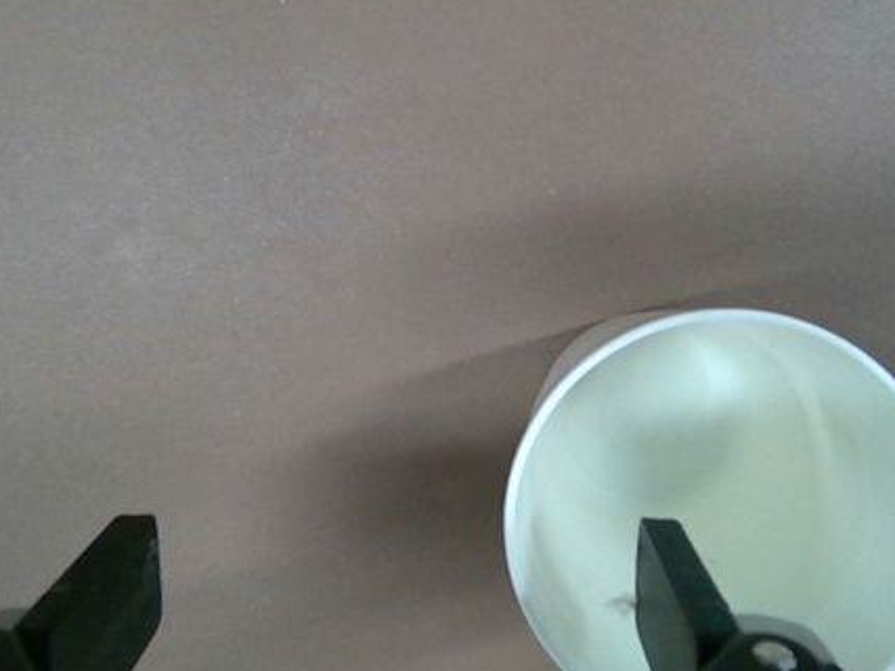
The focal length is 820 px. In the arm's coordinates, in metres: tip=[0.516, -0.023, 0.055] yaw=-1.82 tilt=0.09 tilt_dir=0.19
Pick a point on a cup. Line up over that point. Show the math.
Cup: pixel (747, 426)
Where the gripper would land: (421, 480)
Offset right in the picture ≈ 0.087 m
Offset up in the picture ≈ 0.016 m
Picture right, in the arm's axes = (cos(yaw), sin(yaw)) = (cos(-1.82), sin(-1.82)) = (-0.247, -0.969)
Picture up, in the arm's axes = (-sin(yaw), cos(yaw)) = (0.969, -0.247)
Move = offset right · picture right + offset up · picture up = 0.087 · (-0.247, -0.969) + 0.016 · (0.969, -0.247) = (-0.006, -0.088) m
Target = tip + move = (0.516, -0.023) + (-0.006, -0.088) = (0.510, -0.111) m
Distance to move = √((-0.006)² + (-0.088)²) = 0.088 m
Lined up before moving (within 0.02 m)? 0.088 ≥ 0.02, so no
